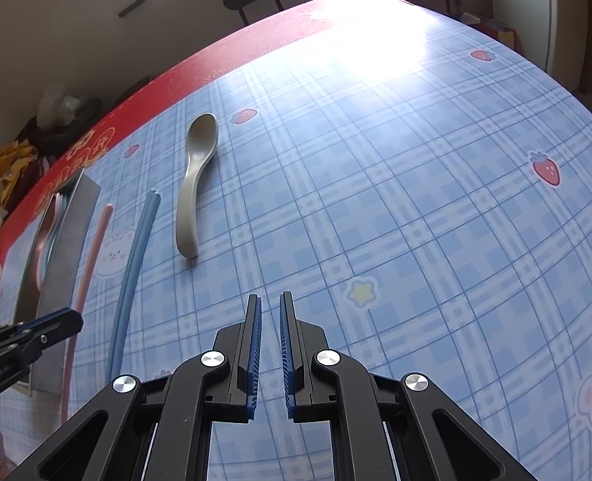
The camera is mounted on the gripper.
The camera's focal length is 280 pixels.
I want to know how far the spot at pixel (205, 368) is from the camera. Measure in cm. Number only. 7.2
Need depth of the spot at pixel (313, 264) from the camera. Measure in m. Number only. 0.164
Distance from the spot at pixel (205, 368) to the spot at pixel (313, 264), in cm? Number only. 10.1
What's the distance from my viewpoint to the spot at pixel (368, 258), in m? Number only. 0.154
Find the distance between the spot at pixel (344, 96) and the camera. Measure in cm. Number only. 22.8
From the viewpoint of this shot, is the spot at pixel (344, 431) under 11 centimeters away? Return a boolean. true
